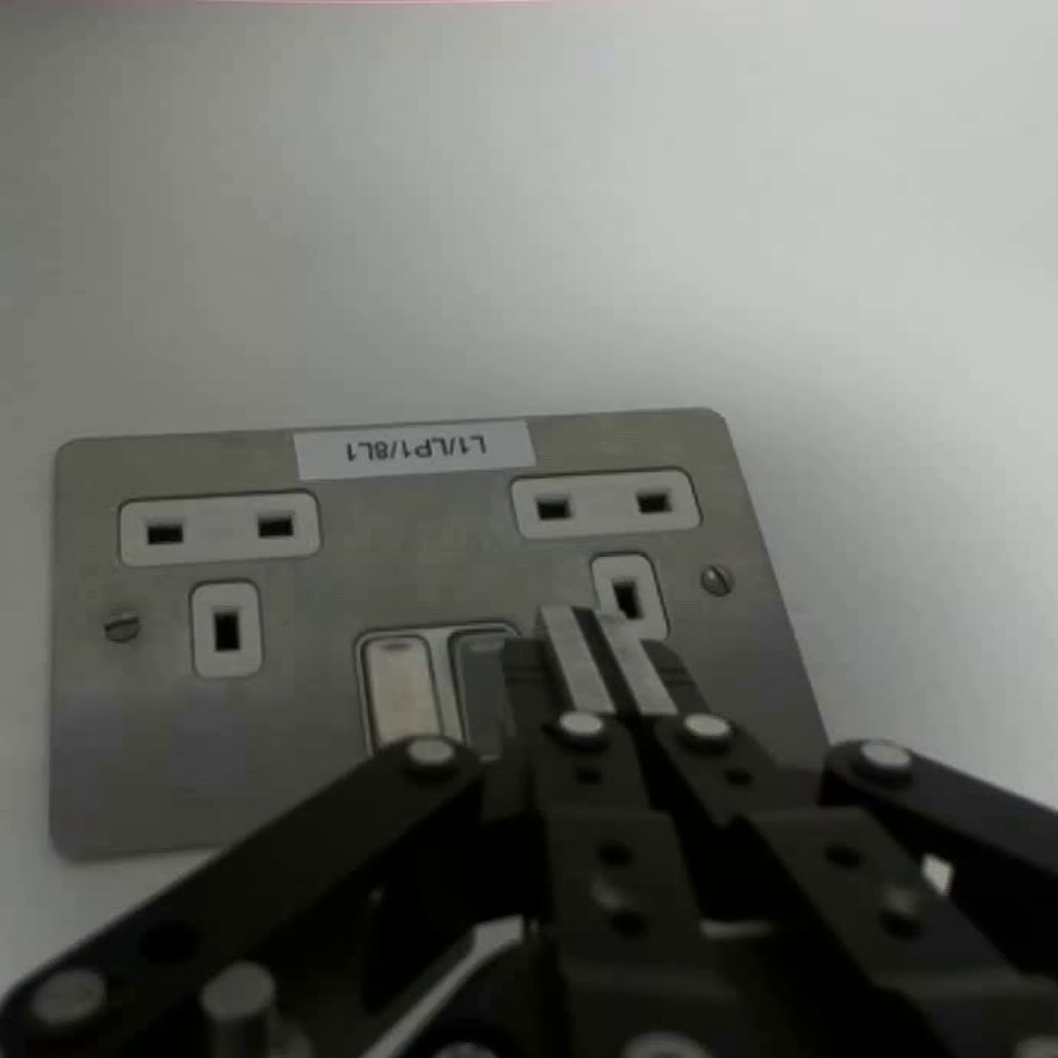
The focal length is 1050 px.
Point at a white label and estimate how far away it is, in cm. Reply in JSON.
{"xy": [463, 446], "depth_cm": 22.8}
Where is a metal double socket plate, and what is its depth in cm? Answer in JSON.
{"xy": [190, 753], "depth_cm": 19.2}
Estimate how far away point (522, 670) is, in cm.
15.0
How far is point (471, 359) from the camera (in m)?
0.239
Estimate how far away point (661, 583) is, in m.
0.217
